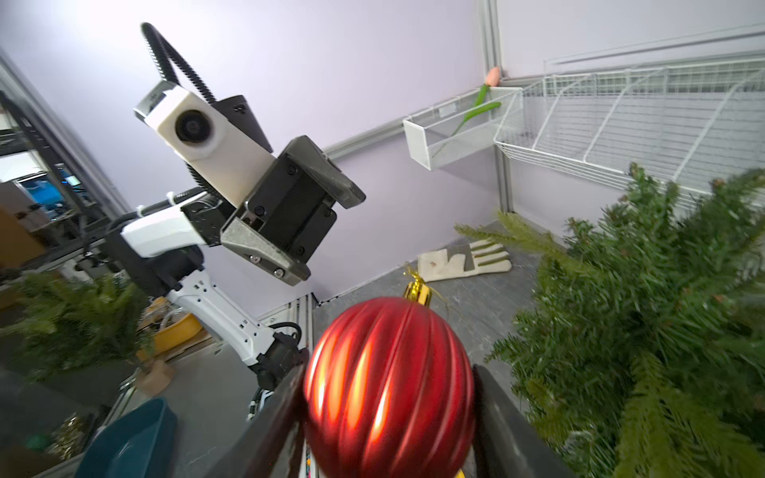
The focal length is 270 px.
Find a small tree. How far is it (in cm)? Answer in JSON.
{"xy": [78, 326], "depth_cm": 61.1}
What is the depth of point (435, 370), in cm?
7.2
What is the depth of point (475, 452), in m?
0.062
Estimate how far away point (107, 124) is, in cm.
59.6
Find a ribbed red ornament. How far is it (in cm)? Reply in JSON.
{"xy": [389, 377], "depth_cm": 6.9}
